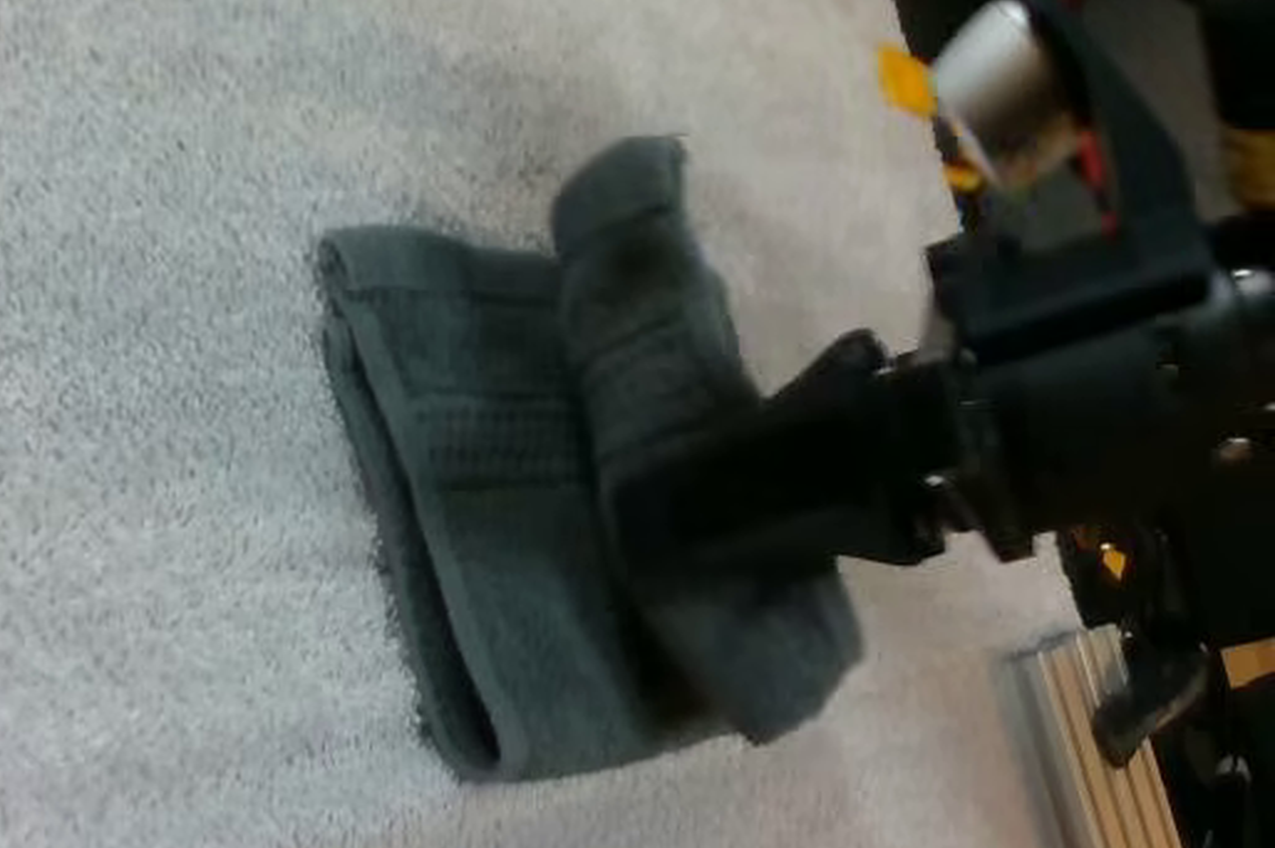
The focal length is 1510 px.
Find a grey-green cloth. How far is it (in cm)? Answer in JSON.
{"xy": [507, 380], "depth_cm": 40.5}
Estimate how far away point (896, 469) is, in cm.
30.4
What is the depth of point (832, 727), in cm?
49.0
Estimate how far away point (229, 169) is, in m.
0.36
